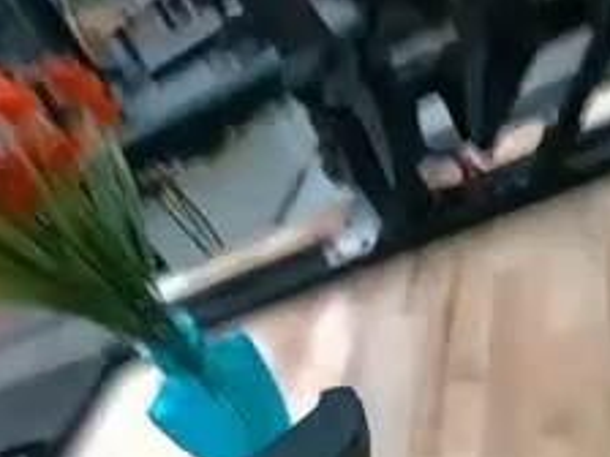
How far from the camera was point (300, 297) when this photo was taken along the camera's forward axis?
871mm

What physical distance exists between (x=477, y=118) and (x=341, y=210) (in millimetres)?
472

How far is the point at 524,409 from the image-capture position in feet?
1.810

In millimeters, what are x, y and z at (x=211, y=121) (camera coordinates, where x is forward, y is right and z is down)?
(1195, -117, -139)

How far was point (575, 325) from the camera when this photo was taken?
593mm

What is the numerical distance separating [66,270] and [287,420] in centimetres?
20.0

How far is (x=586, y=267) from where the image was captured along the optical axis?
0.643m

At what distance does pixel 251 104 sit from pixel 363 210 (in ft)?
1.136

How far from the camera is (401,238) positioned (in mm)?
814

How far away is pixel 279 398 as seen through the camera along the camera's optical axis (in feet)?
2.181

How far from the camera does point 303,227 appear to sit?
98.6 cm

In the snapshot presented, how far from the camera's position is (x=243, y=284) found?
37.13 inches

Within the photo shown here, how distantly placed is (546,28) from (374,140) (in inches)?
12.03

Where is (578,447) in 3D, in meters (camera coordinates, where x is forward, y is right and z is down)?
(0.495, 0.161, 0.129)

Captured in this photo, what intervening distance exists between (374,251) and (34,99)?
35.5 cm

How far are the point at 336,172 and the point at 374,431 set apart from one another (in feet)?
0.820

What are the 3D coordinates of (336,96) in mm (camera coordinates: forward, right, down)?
(734, 29, -107)

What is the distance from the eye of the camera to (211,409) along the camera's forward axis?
2.058 ft
